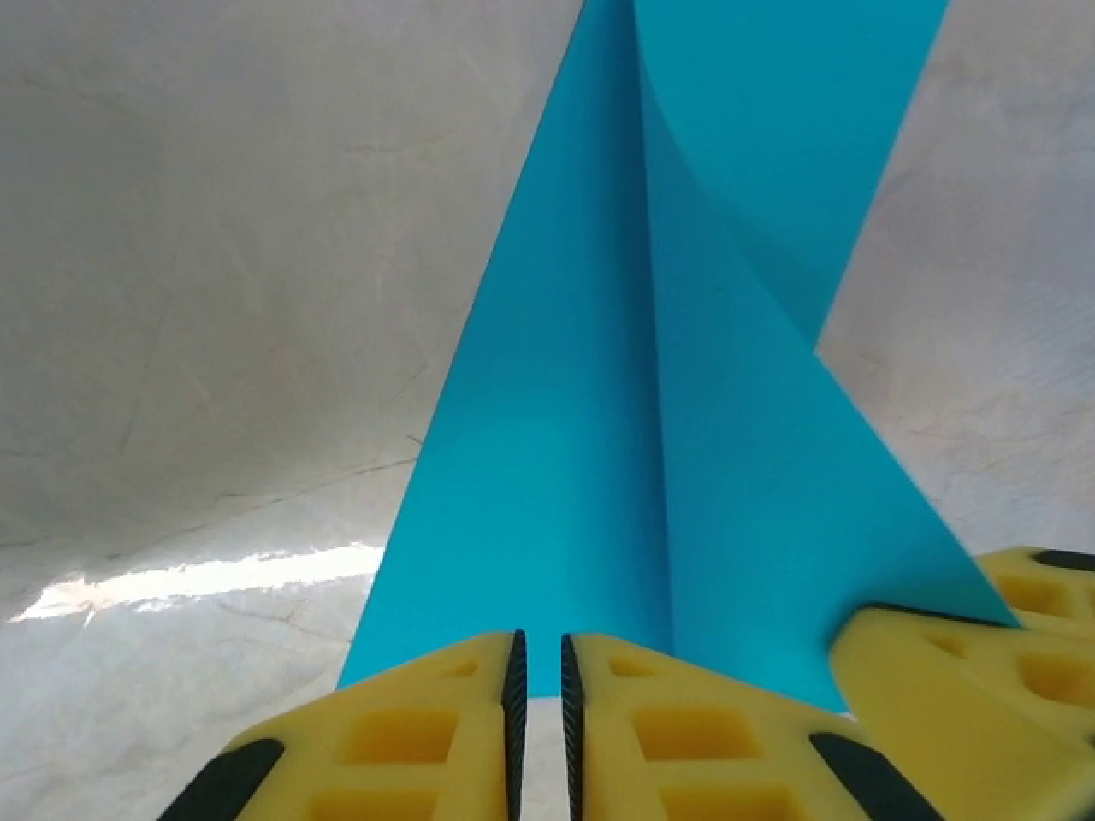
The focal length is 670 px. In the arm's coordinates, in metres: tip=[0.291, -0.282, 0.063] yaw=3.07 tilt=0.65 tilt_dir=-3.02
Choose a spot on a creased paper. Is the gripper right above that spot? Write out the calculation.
Creased paper: pixel (565, 428)
Where the gripper would land: (402, 538)
Gap right in the picture ≈ 0.036 m
Gap up in the picture ≈ 0.015 m
Picture right, in the arm's axes = (cos(yaw), sin(yaw)) = (cos(3.07), sin(3.07)) = (-0.997, 0.072)
Picture up, in the arm's axes = (-sin(yaw), cos(yaw)) = (-0.072, -0.997)
Move = gap right × picture right + gap up × picture up = 0.036 × (-0.997, 0.072) + 0.015 × (-0.072, -0.997) = (-0.037, -0.012) m
Target = tip + move = (0.291, -0.282) + (-0.037, -0.012) = (0.254, -0.294) m
Length of the move = √((-0.037)² + (-0.012)²) = 0.039 m
Lined up (within 0.02 m)? 0.039 ≥ 0.02, so no
